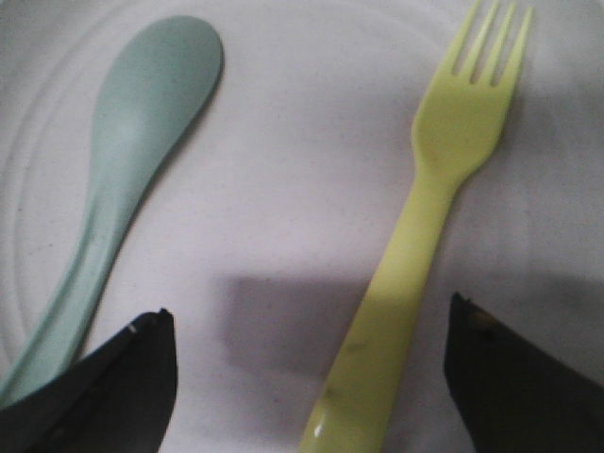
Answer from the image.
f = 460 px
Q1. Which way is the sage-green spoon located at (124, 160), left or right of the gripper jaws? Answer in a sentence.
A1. Aligning the TCP with the sage-green spoon located at (124, 160) requires a shift to the left.

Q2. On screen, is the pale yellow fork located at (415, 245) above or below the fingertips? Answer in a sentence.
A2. The pale yellow fork located at (415, 245) appears above the fingertips in the picture.

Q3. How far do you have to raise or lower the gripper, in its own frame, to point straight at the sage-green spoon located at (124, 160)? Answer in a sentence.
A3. In gripper coordinates, the vertical correction needed to align with the sage-green spoon located at (124, 160) is 3.5 cm up.

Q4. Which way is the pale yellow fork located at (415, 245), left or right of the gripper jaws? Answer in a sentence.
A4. Aligning the TCP with the pale yellow fork located at (415, 245) requires a shift to the right.

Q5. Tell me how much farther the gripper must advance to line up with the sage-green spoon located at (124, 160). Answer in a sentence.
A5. The forward distance from the fingertips along the tool axis to the sage-green spoon located at (124, 160) is 4.7 cm.

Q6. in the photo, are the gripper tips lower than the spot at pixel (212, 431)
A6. No.

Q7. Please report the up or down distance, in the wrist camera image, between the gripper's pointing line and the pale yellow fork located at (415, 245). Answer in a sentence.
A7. The up/down move of the end effector in its own frame that lines it up with the pale yellow fork located at (415, 245) is 1.3 cm up.

